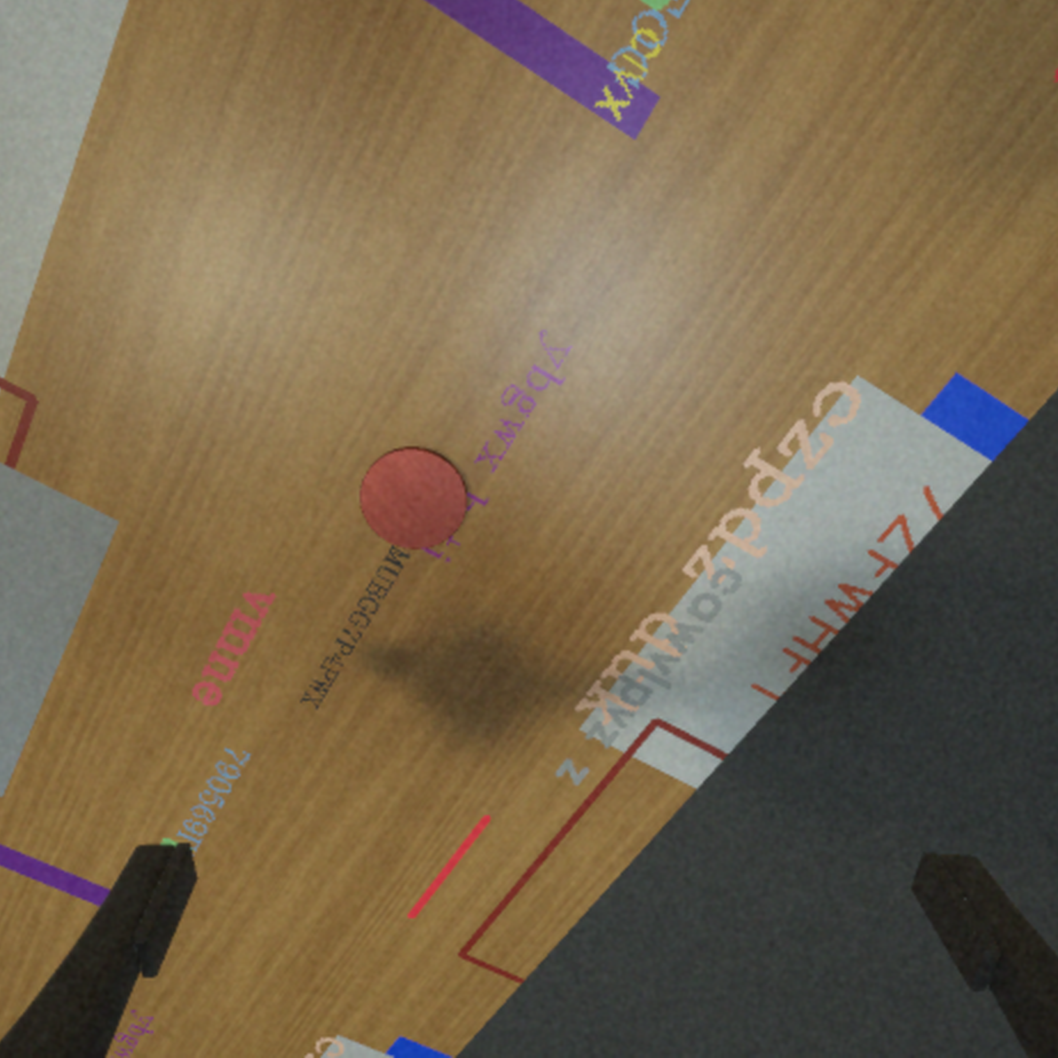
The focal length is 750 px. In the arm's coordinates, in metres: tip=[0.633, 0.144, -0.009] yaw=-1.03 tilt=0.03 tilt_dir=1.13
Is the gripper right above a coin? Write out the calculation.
Coin: at (413, 498)
Going straight down, the gripper lands at: (536, 646)
Gap right in the picture: about -0.027 m
Gap up in the picture: about 0.037 m
Picture right, in the arm's axes = (cos(yaw), sin(yaw)) = (cos(-1.03), sin(-1.03)) = (0.515, -0.857)
Picture up, in the arm's axes = (-sin(yaw), cos(yaw)) = (0.857, 0.515)
Move = gap right * picture right + gap up * picture up = -0.027 * (0.515, -0.857) + 0.037 * (0.857, 0.515) = (0.018, 0.042) m
Goal = tip + move = (0.633, 0.144) + (0.018, 0.042) = (0.651, 0.186) m
Distance to move = sqrt(0.018^2 + 0.042^2) = 0.046 m
Lined up (within 0.02 m)? 0.046 >= 0.02, so no
